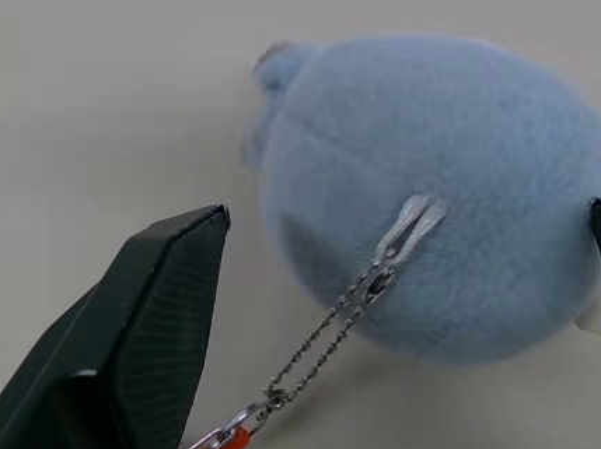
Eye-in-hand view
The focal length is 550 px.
The span of the small blue-grey plush pouch seen at 433,189 from edge to edge is 6.4 centimetres.
In camera coordinates, the small blue-grey plush pouch seen at 433,189 has a depth of 9.7 centimetres.
